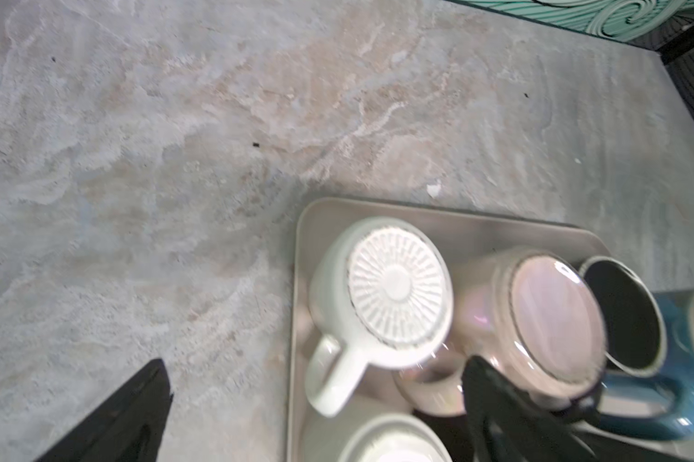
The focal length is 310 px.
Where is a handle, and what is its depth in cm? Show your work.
Location: (328, 394)
Edges: (313, 407), (347, 347)
Apparent size = √((347 − 313)² + (407 − 347)²) = 69 px
Physical size ≈ 4.0 cm
Depth = focal length × physical size / apparent size = 310 × 4.0 / 69 = 18.0 cm
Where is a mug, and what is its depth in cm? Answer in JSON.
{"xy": [368, 434], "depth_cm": 18.3}
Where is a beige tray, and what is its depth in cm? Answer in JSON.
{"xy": [466, 234], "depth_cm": 33.8}
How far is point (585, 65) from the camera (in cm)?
52.1
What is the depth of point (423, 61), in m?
0.43
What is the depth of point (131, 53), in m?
0.33
